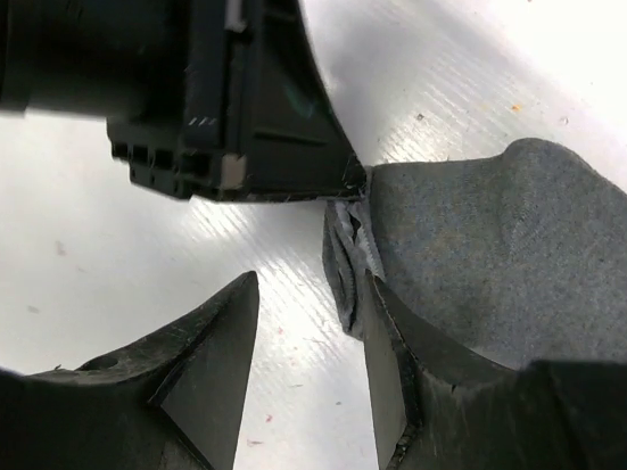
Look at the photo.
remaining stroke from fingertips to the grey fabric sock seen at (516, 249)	39 millimetres
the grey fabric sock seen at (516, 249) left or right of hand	right
